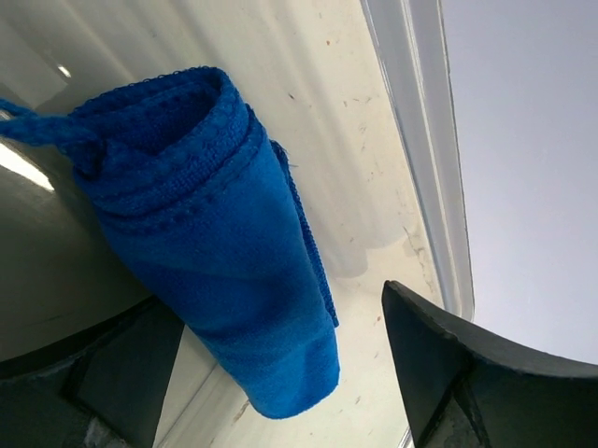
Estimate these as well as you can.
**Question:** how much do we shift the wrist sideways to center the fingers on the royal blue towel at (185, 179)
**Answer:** 2.2 cm to the left

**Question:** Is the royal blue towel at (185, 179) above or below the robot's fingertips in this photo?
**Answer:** above

